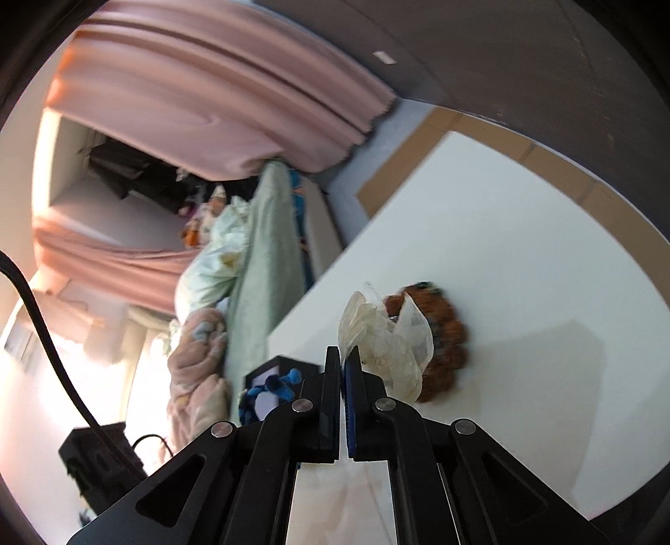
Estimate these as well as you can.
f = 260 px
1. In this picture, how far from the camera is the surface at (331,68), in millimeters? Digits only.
1008
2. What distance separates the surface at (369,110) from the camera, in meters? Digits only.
1.242
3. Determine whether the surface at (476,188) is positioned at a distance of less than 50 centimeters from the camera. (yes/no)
yes
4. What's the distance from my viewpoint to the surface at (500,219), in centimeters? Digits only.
16.5
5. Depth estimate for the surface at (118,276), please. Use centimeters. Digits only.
162.1
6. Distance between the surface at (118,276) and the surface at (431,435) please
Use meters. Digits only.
2.482
